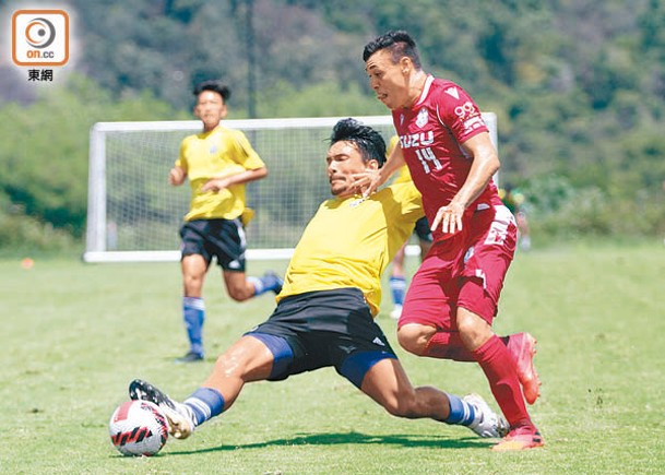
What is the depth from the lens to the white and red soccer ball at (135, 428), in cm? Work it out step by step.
Opposite edges: (108, 429), (168, 429)
True size across the view: about 27.7 cm
Apparent size = 168 - 108 = 60 px
Focal length: about 2700 px
Depth = focal length * true size / apparent size = 2700 * 27.7 / 60 = 1246.5 cm
